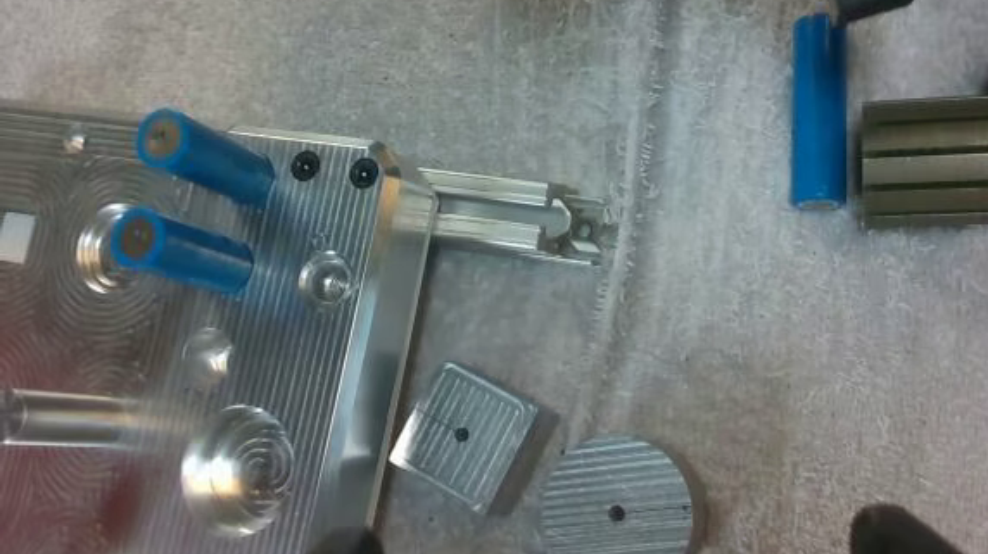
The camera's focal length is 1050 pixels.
The true width of the small square aluminium plate at (467, 435) is 4.1 cm.
The real-world distance between the small square aluminium plate at (467, 435) and the round ribbed disc at (619, 513) is approximately 5.8 cm.
The small square aluminium plate at (467, 435) is at a depth of 35.3 cm.
Measured from the camera, the round ribbed disc at (619, 513) is 33.1 cm away.
